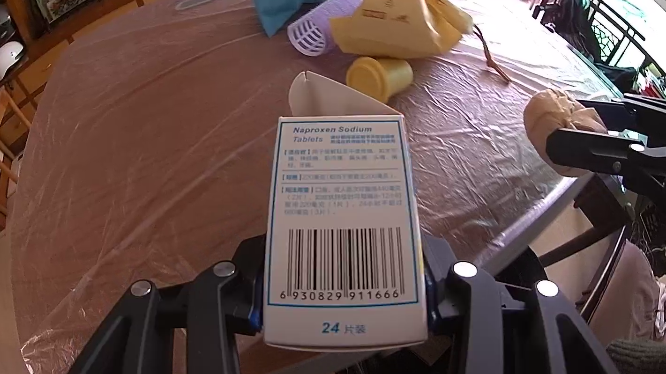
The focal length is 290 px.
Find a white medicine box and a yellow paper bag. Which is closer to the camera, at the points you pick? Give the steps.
White medicine box: pixel (343, 216), depth: about 7.5 cm
Yellow paper bag: pixel (404, 22), depth: about 16.6 cm
Comparison: 7.5 < 16.6
Answer: white medicine box
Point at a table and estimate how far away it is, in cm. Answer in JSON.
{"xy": [158, 132], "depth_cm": 18.0}
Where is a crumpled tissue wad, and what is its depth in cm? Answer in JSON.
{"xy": [557, 122], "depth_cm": 11.0}
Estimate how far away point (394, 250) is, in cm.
7.0
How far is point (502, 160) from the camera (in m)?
0.18
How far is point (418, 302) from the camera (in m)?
0.06
